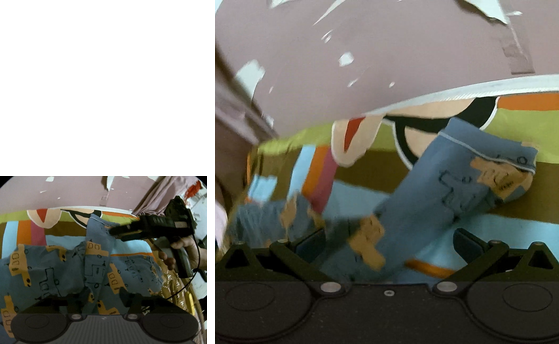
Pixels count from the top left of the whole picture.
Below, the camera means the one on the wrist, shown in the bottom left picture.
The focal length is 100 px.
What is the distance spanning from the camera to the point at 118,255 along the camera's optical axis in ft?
0.937

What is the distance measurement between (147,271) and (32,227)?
1.267 ft

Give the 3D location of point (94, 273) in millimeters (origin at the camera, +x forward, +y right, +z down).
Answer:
(199, -21, 17)

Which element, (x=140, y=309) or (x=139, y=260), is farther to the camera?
(x=139, y=260)

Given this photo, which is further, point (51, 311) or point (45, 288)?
point (45, 288)

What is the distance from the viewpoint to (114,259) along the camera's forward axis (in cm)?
26.2

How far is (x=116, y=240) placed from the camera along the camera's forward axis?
1.094ft

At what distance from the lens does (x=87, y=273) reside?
19.3 cm

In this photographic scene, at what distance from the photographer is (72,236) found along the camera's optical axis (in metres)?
0.253

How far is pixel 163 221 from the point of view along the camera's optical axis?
14.0 cm

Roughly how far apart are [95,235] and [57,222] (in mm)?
128

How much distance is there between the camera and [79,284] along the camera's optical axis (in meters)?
0.180

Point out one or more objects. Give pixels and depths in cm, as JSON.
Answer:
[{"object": "blue pants", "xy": [54, 269], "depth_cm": 17.4}, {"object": "curtain", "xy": [156, 198], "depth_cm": 45.1}, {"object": "colourful striped sheet", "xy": [32, 231], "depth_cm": 19.3}]

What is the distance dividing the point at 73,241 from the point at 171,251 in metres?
0.251

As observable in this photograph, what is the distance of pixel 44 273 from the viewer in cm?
15.5

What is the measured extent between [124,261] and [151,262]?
0.129 meters

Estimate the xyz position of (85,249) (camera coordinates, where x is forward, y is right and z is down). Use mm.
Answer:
(220, -46, -38)
